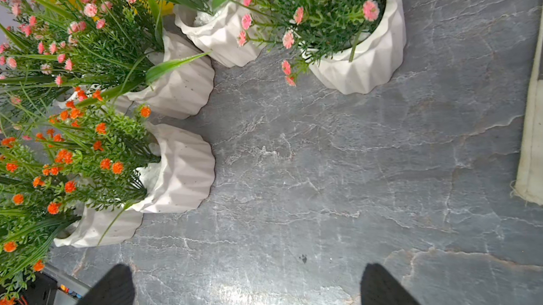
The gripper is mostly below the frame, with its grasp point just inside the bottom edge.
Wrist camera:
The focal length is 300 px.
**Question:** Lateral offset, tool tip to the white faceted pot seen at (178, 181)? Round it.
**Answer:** That's 7 cm left.

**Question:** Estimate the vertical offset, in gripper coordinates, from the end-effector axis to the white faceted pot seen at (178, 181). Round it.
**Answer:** It's 10 cm down.

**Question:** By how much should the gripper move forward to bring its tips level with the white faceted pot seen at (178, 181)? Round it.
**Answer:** 17 cm from the fingertips.

